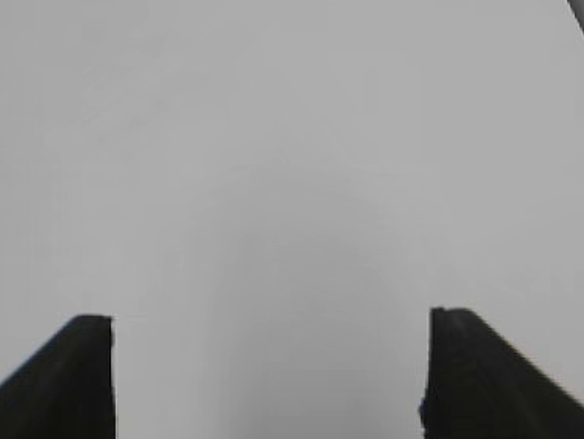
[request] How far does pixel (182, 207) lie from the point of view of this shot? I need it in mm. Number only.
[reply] 425
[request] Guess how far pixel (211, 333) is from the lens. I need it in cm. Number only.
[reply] 38.1
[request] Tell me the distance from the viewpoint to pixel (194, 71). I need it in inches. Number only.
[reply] 19.1
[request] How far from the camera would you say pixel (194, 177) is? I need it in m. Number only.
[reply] 0.437
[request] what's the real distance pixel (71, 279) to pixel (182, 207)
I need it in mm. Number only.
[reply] 72
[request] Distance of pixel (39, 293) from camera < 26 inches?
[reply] Yes
